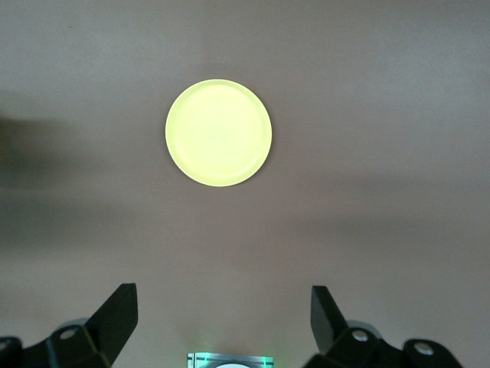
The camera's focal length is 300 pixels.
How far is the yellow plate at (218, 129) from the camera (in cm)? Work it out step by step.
Physical size ≈ 18.5 cm
Edges: (165, 133), (271, 133)
Apparent size = 271 − 165 = 106 px
Depth = focal length × physical size / apparent size = 300 × 18.5 / 106 = 52.4 cm
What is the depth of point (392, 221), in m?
0.551
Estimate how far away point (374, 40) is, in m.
0.487
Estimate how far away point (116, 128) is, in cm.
52.7
